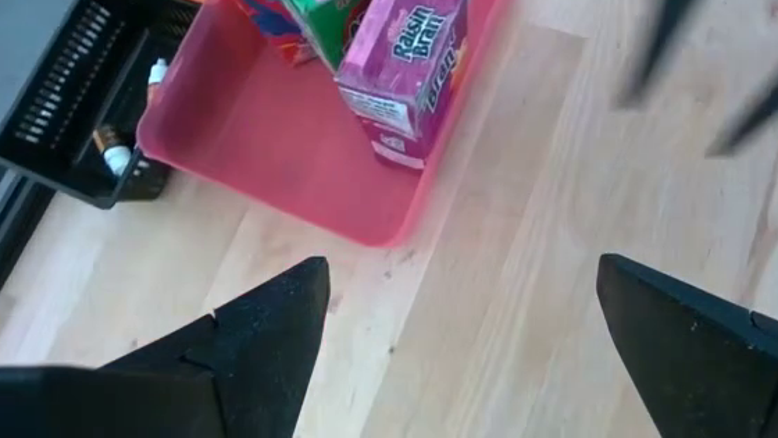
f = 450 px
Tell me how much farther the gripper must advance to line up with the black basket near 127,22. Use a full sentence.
Ignoring sideways offset, the black basket near 127,22 is ahead of the fingertips along the gripper's axis by 28.8 centimetres.
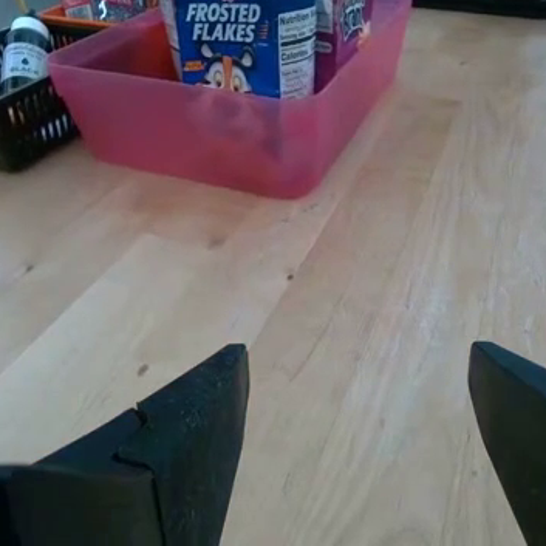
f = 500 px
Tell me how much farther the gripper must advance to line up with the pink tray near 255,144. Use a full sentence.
Ignoring sideways offset, the pink tray near 255,144 is ahead of the fingertips along the gripper's axis by 19.7 centimetres.
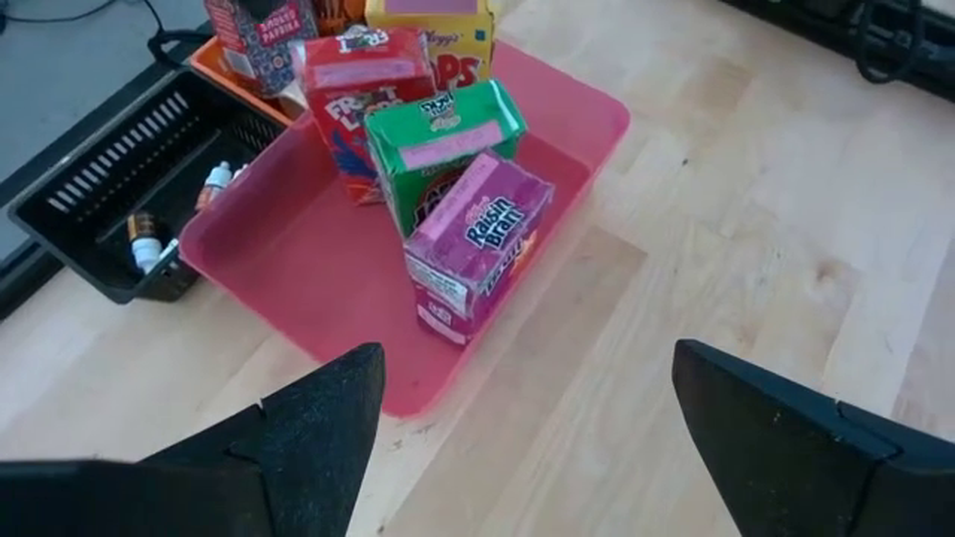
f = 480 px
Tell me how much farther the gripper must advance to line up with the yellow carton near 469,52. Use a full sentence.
Ignoring sideways offset, the yellow carton near 469,52 is ahead of the fingertips along the gripper's axis by 23.9 centimetres.
